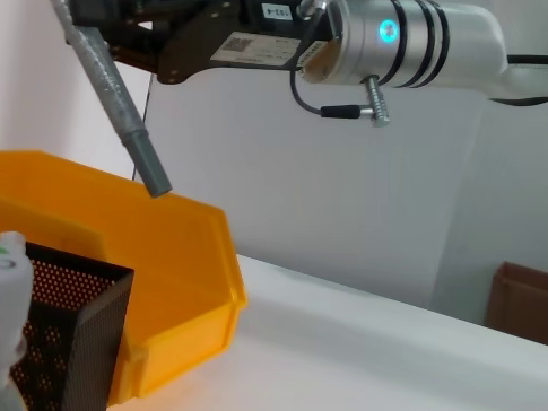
Operator: How far off is the spot at (0, 115) from whoever took this picture? [cm] Reply in plain English.
Robot: Estimated at 61.5 cm.
Operator: How far is the spot at (223, 120) to the spot at (101, 285)? [cm] Reply in plain English.
Robot: Close to 51.1 cm.
Operator: distance from the spot at (0, 115) to the spot at (97, 147)? [cm] Reply in plain English.
Robot: Around 17.9 cm.
Operator: Could you work out the distance between the spot at (191, 110) and the spot at (63, 71)? [cm] Reply in plain English.
Robot: My estimate is 20.5 cm.
Operator: the spot at (223, 120) vs the spot at (101, 285), which is further away
Reply in plain English.
Robot: The spot at (223, 120) is farther.
Operator: Can you tell how far the spot at (191, 110) is from the camera? [cm] Reply in plain English.
Robot: Maybe 86.5 cm.
Operator: Tell me if the spot at (63, 71) is nearer to the camera than 30 cm. Write 1 for yes and 0 for no.
Robot: 0
